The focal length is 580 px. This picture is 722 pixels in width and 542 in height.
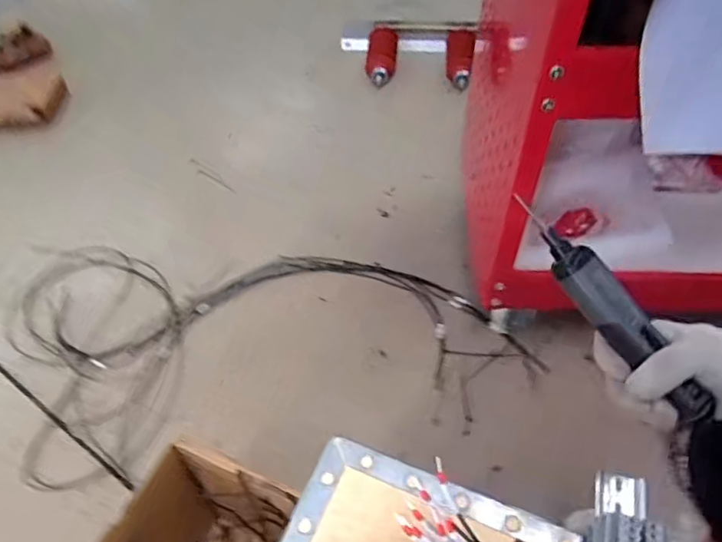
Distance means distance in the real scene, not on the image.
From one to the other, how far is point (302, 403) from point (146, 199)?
0.713m

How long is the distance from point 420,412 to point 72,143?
4.114ft

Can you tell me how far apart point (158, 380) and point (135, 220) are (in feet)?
1.761

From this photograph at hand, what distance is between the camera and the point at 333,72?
1600 millimetres

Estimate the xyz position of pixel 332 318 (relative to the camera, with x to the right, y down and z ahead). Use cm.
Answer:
(-5.4, 8.8, 108.3)

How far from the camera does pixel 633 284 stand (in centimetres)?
90.8

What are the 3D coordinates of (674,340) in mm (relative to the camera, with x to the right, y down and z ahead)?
(229, 51, 430)

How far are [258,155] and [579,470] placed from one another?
3.646ft

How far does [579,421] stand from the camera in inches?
35.16

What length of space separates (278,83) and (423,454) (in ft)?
3.371

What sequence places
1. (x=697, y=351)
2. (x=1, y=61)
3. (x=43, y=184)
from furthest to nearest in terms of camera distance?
(x=1, y=61) > (x=43, y=184) > (x=697, y=351)

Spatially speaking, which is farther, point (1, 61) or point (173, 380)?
point (1, 61)

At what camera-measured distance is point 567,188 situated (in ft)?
3.075

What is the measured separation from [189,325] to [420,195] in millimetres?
589

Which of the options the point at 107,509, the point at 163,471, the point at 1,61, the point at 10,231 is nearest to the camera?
the point at 163,471

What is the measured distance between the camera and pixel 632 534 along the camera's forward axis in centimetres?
39.6

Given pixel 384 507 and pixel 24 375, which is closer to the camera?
pixel 384 507

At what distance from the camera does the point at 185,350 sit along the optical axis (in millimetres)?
1029

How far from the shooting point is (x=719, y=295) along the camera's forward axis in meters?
0.917

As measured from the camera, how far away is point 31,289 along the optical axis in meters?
1.107

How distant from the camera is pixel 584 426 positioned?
2.916 feet

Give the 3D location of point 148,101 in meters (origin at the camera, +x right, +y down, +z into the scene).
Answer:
(-0.570, -0.453, 1.531)

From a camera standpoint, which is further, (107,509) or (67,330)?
(67,330)
